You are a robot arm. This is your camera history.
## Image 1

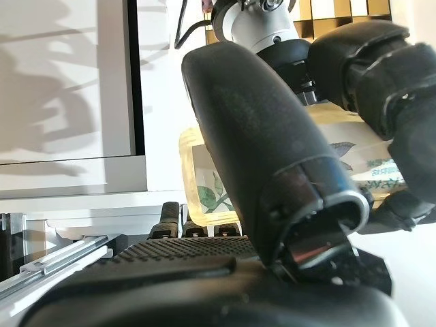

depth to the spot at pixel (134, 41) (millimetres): 283
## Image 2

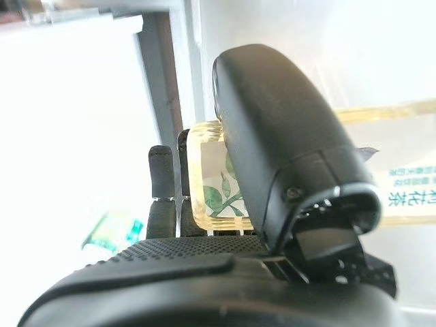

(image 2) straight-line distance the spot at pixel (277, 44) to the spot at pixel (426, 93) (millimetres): 196
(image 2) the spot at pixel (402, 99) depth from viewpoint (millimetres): 267
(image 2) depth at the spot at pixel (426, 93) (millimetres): 255
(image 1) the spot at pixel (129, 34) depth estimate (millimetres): 283
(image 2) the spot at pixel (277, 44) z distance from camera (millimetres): 258
